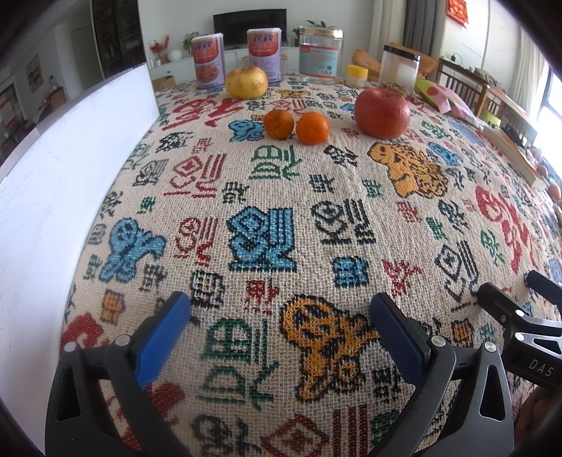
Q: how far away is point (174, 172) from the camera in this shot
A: 17.8 cm or so.
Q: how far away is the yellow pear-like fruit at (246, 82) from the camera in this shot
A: 25.5 cm or so.
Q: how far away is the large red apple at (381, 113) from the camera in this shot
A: 18.2 cm or so.
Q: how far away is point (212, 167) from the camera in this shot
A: 18.0 cm or so.
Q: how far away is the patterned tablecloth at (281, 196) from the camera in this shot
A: 15.6 cm or so.
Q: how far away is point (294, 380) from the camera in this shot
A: 8.6 cm or so.
